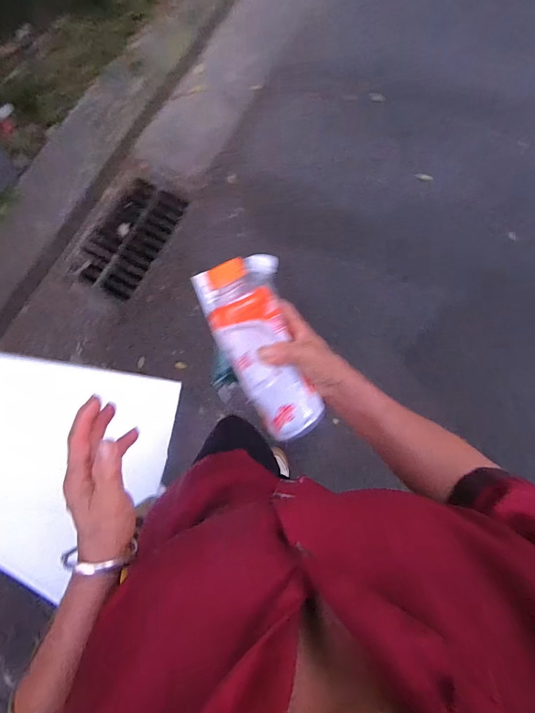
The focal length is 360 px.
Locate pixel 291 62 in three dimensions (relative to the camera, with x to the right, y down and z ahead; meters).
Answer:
(0.101, -1.240, 1.456)

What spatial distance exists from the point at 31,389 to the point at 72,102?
41.12 inches

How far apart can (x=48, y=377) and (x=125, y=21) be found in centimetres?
133.1

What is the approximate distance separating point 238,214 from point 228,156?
0.244 meters

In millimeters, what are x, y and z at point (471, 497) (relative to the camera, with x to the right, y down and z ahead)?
(191, 131, 339)

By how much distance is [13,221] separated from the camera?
3.895ft

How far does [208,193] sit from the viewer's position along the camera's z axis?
1.348 m

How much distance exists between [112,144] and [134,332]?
2.354 ft

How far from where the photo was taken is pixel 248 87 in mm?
1425

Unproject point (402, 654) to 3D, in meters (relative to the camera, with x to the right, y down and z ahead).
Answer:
(0.061, 0.135, 0.167)

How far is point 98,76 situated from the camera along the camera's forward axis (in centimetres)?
128.1

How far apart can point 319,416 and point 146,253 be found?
115.6cm

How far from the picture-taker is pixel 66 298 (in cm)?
124.9

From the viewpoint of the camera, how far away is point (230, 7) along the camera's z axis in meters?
1.415

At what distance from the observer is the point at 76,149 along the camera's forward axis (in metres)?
1.259

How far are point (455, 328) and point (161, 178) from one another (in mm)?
1252

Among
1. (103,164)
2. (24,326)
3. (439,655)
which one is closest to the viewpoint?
(439,655)

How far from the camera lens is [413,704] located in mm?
156

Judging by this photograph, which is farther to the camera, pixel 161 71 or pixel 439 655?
pixel 161 71

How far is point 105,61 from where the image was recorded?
4.196 ft

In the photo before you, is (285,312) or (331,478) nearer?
(285,312)

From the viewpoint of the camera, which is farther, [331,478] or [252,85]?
[252,85]

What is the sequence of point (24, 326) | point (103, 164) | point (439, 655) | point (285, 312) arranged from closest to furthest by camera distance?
point (439, 655) → point (285, 312) → point (24, 326) → point (103, 164)
